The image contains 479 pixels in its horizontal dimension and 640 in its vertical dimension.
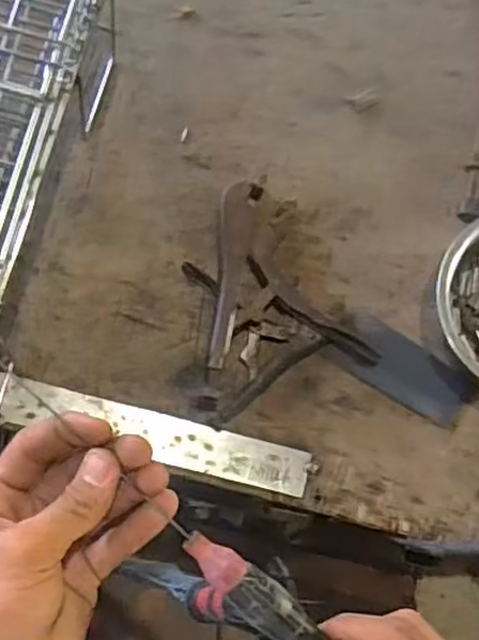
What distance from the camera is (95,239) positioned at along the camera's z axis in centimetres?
69.5

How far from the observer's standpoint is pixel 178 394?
0.677 m

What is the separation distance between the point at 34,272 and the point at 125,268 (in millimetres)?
88

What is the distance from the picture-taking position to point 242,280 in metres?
0.698

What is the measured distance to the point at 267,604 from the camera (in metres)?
0.305

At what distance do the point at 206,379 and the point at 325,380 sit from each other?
0.113 m

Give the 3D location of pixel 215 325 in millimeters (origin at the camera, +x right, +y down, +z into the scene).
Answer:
(-26, 10, 692)

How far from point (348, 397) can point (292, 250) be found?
15.3 centimetres

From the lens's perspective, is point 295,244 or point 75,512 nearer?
point 75,512

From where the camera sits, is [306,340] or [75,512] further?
[306,340]

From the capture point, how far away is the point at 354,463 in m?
0.674

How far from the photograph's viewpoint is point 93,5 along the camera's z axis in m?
0.672

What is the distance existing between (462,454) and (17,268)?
0.461m

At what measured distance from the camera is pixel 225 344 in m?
0.690

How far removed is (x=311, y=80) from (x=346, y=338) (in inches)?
12.30

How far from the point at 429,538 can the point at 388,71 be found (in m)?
0.483

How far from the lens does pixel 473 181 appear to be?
29.98 inches

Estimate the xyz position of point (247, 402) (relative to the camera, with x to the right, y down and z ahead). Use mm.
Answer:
(6, 83, 680)

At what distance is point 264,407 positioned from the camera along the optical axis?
68.0 centimetres

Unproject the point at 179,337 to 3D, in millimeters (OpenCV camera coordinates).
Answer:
(-61, 21, 688)
